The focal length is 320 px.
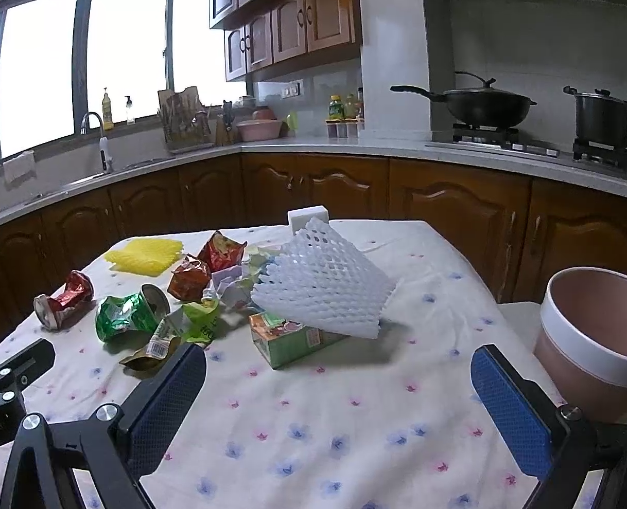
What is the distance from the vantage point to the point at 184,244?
56.9cm

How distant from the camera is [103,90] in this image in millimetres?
1393

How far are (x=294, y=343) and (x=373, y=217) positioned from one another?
867 mm

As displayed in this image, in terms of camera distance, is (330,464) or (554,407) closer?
(554,407)

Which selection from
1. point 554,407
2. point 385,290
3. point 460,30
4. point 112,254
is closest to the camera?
point 554,407

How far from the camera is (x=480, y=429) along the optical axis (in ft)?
0.572

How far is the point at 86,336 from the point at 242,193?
139.9 cm

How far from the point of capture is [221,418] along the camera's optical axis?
0.696 ft

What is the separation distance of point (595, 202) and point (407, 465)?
768 millimetres

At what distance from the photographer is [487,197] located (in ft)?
2.486

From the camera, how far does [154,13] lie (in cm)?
153.1

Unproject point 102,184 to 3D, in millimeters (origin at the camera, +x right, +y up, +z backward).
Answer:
(-935, 303, -1144)

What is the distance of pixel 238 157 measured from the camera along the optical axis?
157.4 centimetres

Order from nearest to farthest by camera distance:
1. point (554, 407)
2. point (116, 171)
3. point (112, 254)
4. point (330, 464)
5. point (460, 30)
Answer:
point (554, 407)
point (330, 464)
point (112, 254)
point (460, 30)
point (116, 171)

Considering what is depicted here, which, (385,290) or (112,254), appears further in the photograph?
(112,254)

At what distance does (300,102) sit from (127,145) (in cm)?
112.8

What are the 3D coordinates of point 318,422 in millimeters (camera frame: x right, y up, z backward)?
(2, -121, -206)

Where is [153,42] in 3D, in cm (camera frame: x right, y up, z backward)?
(-113.0, 143.5, -160.6)

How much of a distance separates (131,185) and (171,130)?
1.785 feet

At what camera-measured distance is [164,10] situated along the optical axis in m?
1.563

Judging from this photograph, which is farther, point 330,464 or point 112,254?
point 112,254

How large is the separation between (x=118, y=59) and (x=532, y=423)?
7.721ft

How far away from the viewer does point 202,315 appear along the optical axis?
0.985 ft
